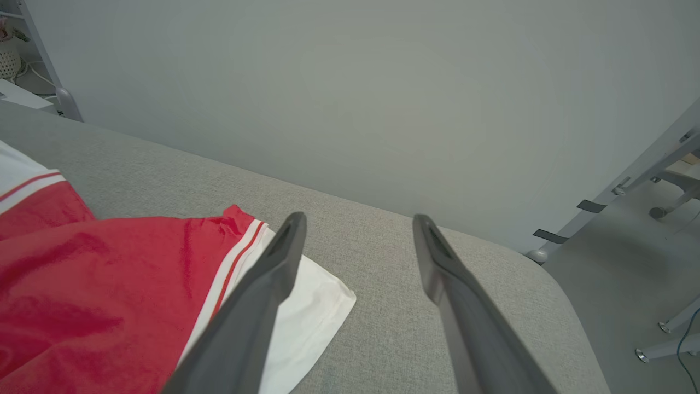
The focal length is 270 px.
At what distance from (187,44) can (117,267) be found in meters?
0.435

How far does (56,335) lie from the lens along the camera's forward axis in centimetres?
16.2

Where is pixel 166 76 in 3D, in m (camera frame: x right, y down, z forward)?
(-0.362, -0.237, 0.525)

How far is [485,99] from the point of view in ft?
1.321

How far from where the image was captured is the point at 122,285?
0.653 feet

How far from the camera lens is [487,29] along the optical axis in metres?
0.348

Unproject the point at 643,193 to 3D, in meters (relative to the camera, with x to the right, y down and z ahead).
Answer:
(1.891, -0.018, 1.637)

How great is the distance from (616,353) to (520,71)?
951 millimetres

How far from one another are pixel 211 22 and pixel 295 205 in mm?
351

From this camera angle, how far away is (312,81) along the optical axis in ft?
1.491

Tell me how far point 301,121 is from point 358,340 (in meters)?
0.397

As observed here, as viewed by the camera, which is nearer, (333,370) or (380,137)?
(333,370)

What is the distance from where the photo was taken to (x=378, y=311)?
254 millimetres

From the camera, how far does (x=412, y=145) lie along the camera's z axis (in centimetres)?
48.1

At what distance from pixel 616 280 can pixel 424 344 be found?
1.254 metres

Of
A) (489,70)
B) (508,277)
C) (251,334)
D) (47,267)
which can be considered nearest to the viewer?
(251,334)

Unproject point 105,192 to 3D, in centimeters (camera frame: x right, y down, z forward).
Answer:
(-26.2, -0.4, 28.3)

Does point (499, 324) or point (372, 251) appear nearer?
point (499, 324)

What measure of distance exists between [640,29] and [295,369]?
1.732 feet

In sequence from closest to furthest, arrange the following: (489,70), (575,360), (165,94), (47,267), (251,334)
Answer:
(251,334)
(47,267)
(575,360)
(489,70)
(165,94)

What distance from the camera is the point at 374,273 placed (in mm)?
286

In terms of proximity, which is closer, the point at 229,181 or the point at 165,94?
the point at 229,181

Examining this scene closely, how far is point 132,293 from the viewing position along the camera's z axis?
198 millimetres
